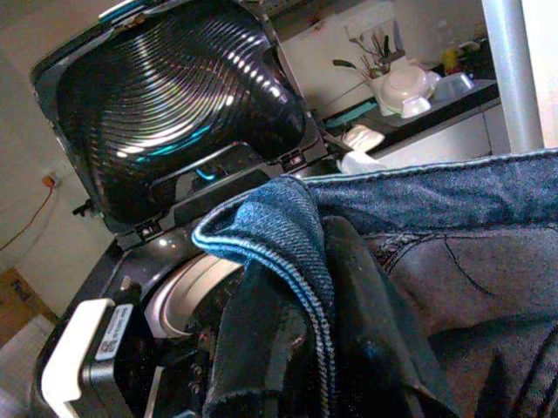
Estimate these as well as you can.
> Pixel x=117, y=182 nearer to the lens than pixel x=435, y=210? Answer yes or no.
No
> Work out how far pixel x=77, y=142 is from the camera's viewpoint. Answer in a sentence.
It's 26.8 in away.
> please estimate depth for pixel x=95, y=97
Answer in a sentence.
It's about 25.7 in away.
> is pixel x=105, y=155 further away than 39 in from cam
Answer yes or no.
No
> Give me the range from the camera to pixel x=141, y=247. Tell me briefly.
About 29.7 in from the camera.
> What distance is pixel x=368, y=208 from the camera at? Tell me briefly.
4.2 in or so.
